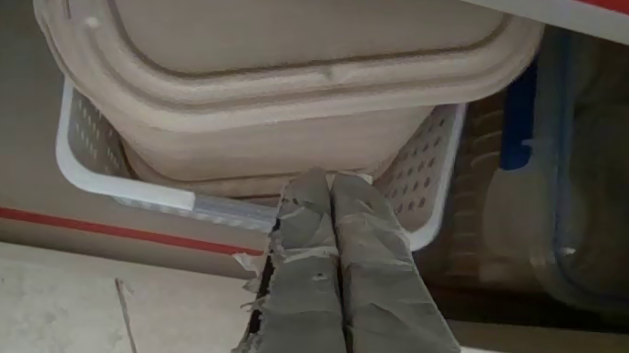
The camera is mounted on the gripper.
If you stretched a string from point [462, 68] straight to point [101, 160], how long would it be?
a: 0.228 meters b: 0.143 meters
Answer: a
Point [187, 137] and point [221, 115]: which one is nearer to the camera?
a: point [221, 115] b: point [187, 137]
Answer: a
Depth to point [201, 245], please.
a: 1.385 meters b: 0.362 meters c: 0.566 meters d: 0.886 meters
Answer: c
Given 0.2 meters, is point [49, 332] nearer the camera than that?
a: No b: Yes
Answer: a
